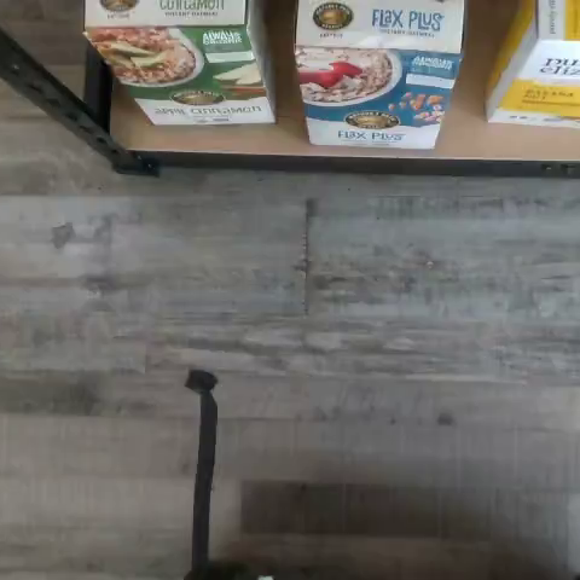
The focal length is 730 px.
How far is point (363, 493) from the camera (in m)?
0.79
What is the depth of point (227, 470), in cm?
80.4
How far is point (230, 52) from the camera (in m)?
0.58
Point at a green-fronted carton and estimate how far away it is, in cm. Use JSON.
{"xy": [179, 61], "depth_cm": 59.1}
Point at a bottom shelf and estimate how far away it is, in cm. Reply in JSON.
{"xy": [471, 135], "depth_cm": 73.4}
